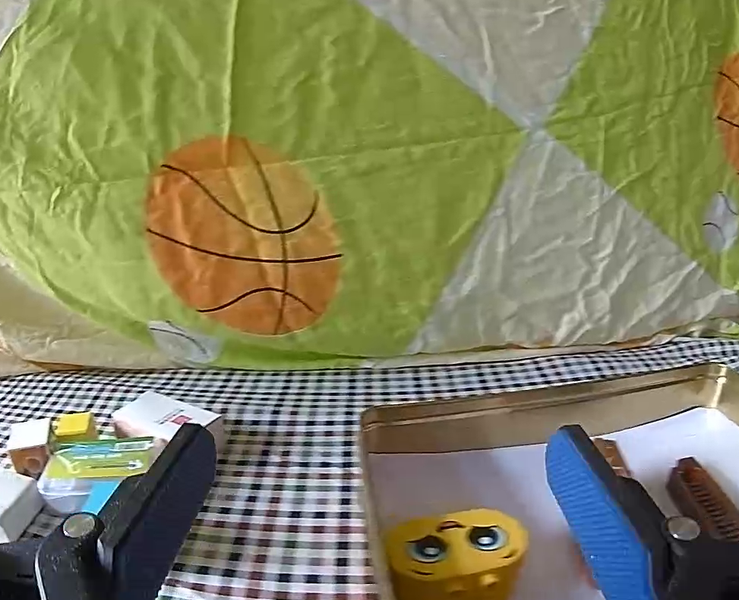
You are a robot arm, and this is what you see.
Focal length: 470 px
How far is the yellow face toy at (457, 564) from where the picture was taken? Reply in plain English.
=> In camera coordinates, the yellow face toy at (457, 564) has a depth of 16.2 centimetres.
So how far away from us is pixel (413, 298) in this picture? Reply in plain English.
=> Pixel (413, 298) is at a depth of 38.3 centimetres.
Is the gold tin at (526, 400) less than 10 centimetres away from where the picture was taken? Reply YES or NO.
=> NO
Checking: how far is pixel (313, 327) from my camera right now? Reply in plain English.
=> The picture puts pixel (313, 327) at a depth of 38.1 centimetres.
